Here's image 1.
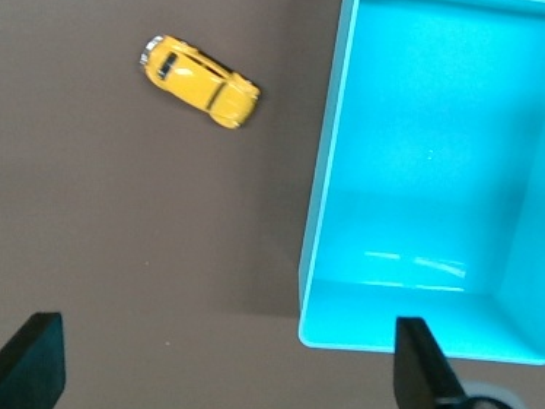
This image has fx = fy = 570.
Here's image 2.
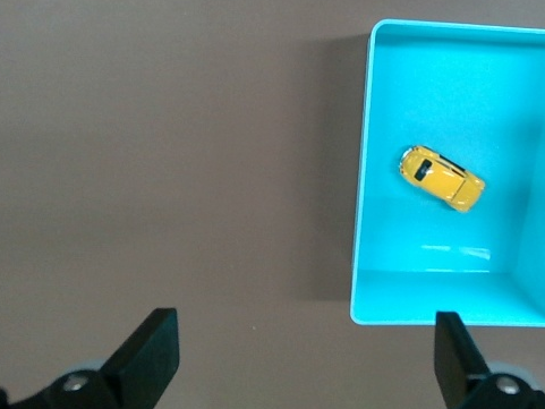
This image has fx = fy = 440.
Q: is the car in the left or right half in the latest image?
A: Right.
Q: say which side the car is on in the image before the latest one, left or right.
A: Left.
